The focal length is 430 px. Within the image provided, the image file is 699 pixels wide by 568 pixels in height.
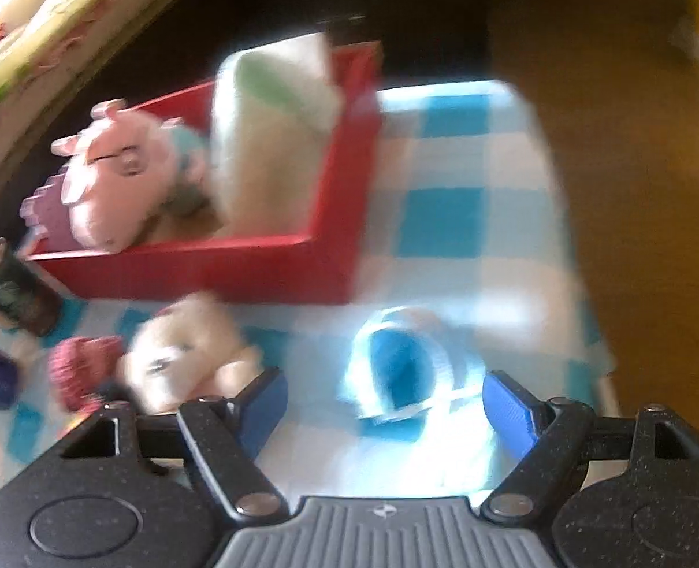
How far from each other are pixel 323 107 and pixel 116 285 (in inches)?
8.18

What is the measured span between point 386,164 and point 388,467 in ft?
0.699

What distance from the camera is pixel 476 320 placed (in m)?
0.234

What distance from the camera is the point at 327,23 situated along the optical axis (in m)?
0.724

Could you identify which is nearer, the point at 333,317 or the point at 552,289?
the point at 552,289

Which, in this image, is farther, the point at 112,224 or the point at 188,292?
the point at 188,292

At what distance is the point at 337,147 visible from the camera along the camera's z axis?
241mm

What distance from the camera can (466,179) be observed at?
28.4 cm

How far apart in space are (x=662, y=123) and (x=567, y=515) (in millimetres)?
815

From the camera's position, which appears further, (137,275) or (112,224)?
(137,275)

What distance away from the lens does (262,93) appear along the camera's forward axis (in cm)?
24.2

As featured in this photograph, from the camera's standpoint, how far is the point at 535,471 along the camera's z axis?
0.206ft

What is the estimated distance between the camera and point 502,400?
10.6 centimetres

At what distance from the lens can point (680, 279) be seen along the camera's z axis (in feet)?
1.475

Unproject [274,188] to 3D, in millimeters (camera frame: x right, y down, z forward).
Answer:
(-46, -58, 255)

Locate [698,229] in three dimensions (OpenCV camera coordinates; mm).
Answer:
(505, -79, 471)

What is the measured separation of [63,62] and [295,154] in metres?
0.530

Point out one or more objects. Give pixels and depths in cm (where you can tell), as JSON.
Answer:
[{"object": "red box", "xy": [242, 269], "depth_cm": 24.7}, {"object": "light blue cloth", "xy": [401, 372]}]
